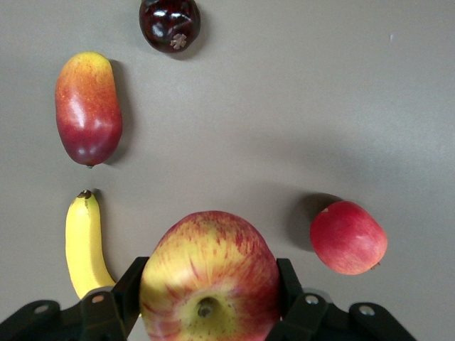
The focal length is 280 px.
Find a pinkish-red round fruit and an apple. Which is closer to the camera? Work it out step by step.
Pinkish-red round fruit: pixel (348, 239), depth ≈ 27.6 cm
Apple: pixel (209, 287), depth ≈ 11.4 cm
Depths: 11.4 < 27.6
Closer: apple
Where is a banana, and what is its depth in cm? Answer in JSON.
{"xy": [89, 273], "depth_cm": 34.5}
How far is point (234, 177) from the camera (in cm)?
34.1
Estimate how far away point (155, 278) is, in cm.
11.8
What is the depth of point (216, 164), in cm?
33.8
